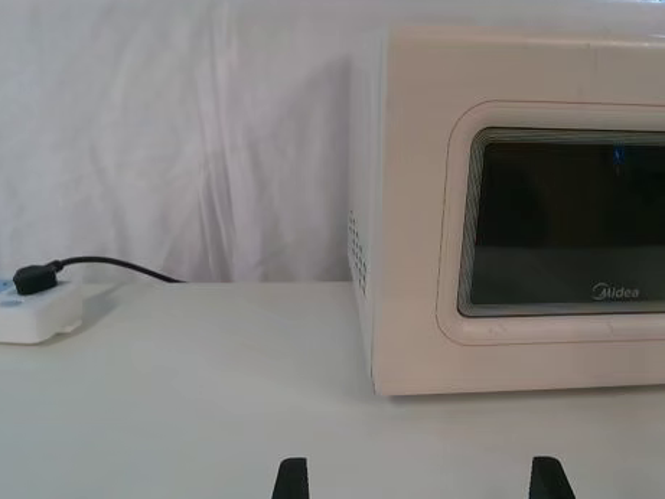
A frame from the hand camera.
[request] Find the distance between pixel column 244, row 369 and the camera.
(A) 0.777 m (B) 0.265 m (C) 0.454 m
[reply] C
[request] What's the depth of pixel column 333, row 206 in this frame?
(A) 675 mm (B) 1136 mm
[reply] A
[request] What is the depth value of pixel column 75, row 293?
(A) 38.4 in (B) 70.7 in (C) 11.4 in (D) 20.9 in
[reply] D
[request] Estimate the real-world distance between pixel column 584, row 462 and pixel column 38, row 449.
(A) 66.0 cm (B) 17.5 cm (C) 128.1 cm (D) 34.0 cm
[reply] D
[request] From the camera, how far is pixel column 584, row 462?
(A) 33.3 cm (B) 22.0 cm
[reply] A
